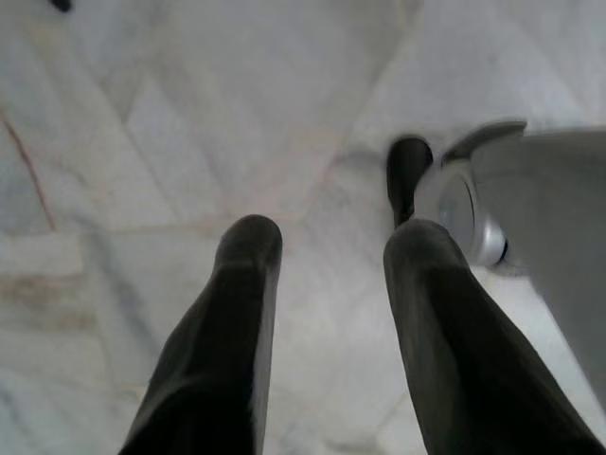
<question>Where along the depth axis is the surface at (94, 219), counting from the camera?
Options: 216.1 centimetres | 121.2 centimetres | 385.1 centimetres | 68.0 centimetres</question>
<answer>68.0 centimetres</answer>
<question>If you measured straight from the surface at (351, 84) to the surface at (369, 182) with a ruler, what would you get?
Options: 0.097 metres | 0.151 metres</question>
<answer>0.151 metres</answer>
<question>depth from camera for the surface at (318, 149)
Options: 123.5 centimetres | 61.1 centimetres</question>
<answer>61.1 centimetres</answer>
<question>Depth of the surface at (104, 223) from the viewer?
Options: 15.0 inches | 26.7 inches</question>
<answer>26.7 inches</answer>
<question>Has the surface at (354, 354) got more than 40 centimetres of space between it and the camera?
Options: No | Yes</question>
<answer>Yes</answer>
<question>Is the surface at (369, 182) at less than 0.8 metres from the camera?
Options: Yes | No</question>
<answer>Yes</answer>
